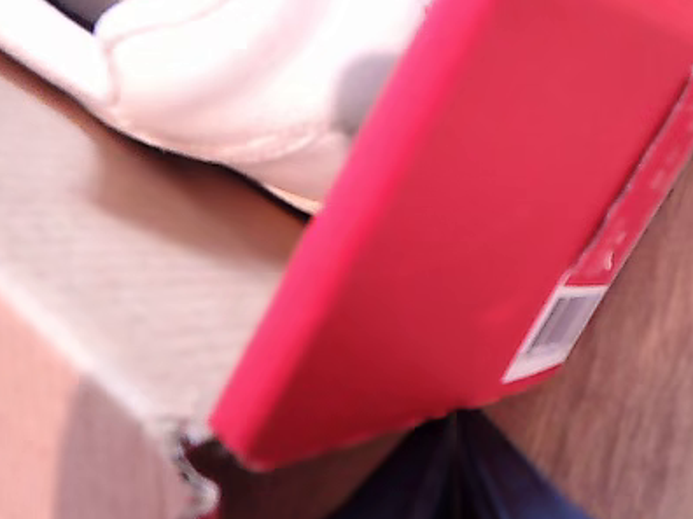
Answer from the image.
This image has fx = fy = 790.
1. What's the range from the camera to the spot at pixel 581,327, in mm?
163
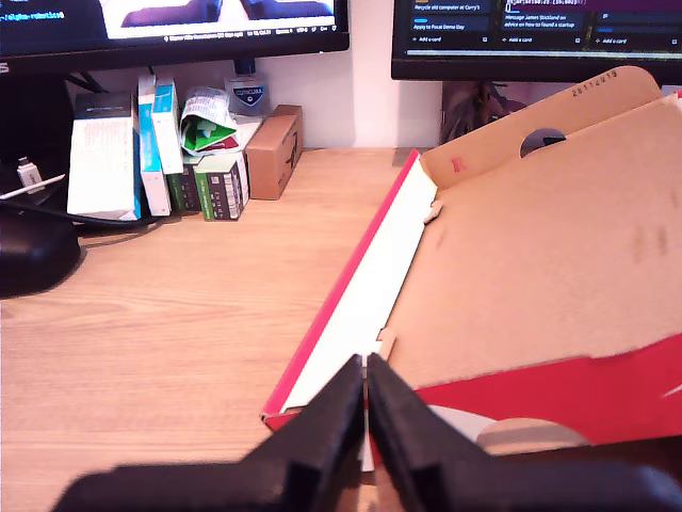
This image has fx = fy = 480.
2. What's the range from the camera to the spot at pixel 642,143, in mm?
343
